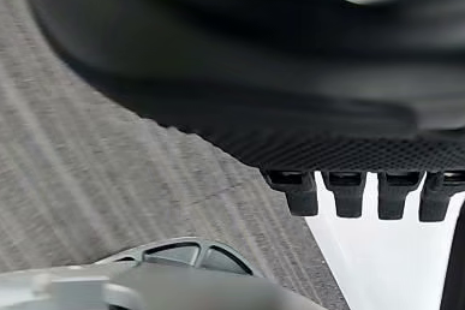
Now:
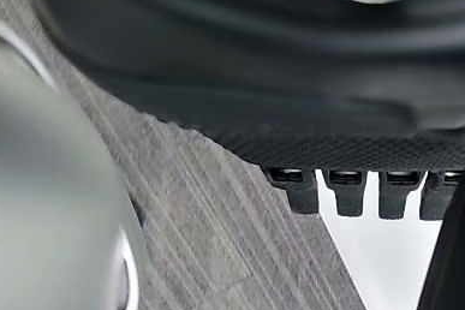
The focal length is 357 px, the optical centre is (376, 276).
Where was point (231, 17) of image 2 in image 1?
on the gripper
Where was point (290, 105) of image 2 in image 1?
on the gripper
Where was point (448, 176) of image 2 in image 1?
on the gripper
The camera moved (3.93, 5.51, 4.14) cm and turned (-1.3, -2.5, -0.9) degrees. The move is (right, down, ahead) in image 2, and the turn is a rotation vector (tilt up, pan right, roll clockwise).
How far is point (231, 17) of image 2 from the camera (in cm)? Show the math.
In image 1: it moves with the camera, so can't triangulate
Estimated depth ≈ 4.2 cm
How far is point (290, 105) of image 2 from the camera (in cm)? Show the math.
In image 1: it moves with the camera, so can't triangulate
Estimated depth ≈ 5.6 cm
